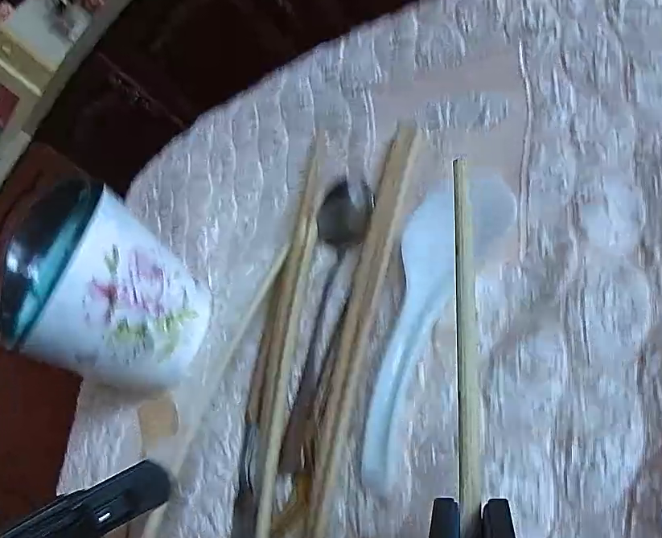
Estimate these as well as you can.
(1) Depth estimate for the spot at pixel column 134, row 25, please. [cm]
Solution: About 84 centimetres.
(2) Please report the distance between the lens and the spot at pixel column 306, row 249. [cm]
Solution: About 28 centimetres.
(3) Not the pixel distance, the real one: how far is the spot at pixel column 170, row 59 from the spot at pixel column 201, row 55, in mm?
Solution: About 75 millimetres.
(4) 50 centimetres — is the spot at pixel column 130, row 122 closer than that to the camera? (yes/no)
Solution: No.
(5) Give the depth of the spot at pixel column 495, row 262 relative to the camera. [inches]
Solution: About 8 inches.
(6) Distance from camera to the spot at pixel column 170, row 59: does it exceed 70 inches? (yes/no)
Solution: No.
